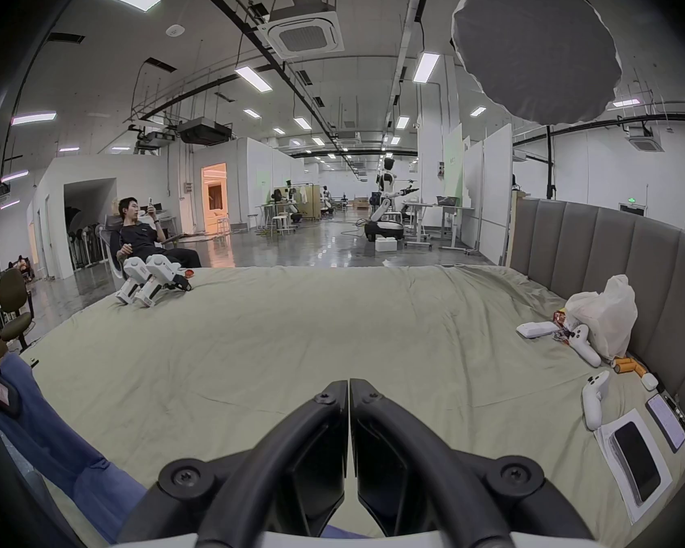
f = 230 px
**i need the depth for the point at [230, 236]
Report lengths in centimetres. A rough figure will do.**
572 cm.

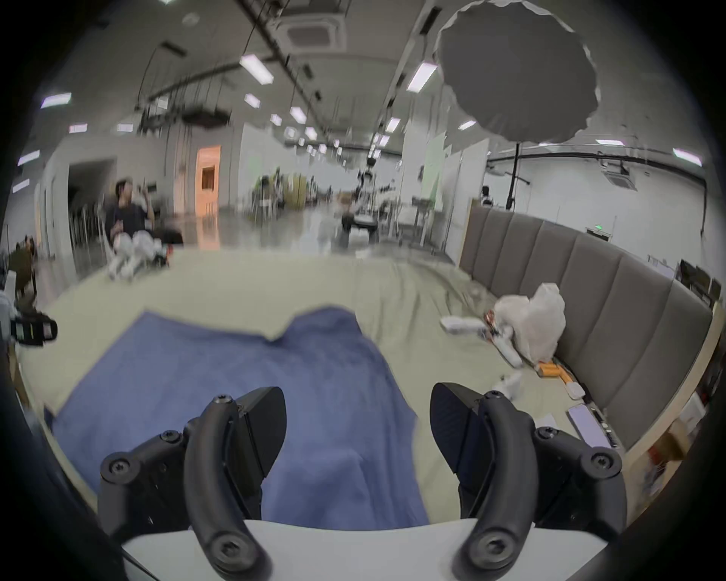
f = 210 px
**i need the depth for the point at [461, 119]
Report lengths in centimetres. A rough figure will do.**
476 cm.

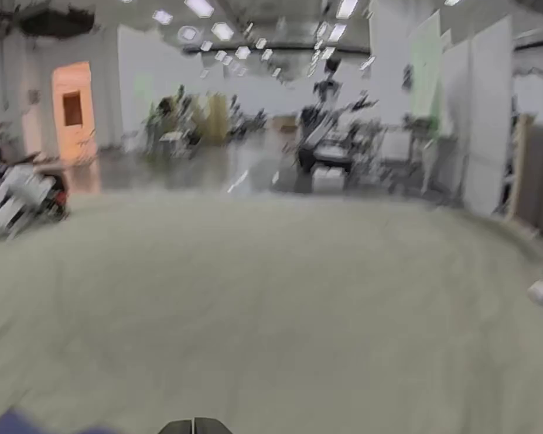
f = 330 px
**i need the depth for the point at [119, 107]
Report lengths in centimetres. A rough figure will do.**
631 cm.

